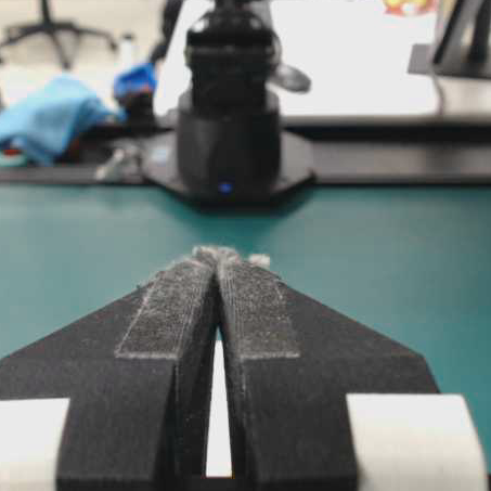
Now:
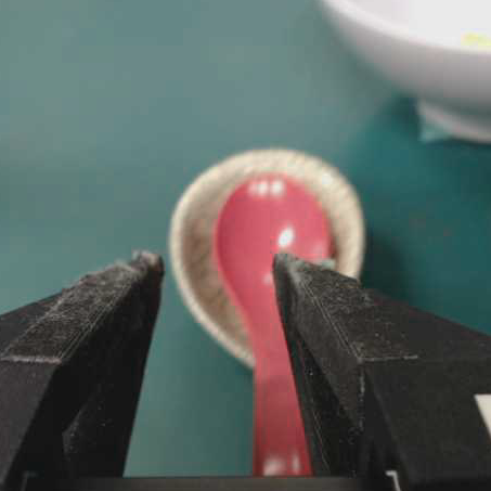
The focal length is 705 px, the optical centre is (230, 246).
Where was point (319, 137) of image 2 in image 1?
out of view
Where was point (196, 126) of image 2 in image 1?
out of view
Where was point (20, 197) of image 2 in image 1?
out of view
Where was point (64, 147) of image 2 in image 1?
out of view
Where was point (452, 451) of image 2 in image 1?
on the gripper
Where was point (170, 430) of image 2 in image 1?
out of view
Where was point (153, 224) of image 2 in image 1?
out of view
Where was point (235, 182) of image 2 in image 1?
out of view
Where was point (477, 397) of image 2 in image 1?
on the gripper
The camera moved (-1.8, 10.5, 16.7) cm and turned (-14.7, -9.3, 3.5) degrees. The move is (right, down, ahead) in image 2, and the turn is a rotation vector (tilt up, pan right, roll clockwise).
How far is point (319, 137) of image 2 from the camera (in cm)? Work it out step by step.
In image 1: out of view, so can't triangulate
Depth by eye ~ 29.8 cm
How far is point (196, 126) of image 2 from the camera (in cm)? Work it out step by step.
In image 1: out of view, so can't triangulate
Depth by eye ~ 31.6 cm
